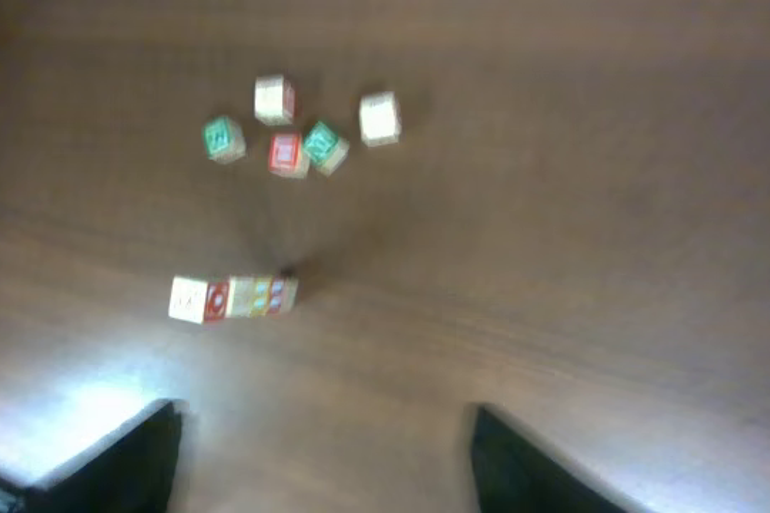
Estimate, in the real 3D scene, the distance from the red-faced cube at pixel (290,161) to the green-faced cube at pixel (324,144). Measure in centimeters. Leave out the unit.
3.8
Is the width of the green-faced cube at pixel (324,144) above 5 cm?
No
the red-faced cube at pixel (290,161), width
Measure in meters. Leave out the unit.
0.038
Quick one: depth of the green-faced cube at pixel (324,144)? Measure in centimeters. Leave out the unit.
43.8
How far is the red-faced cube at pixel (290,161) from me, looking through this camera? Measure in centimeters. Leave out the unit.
44.9
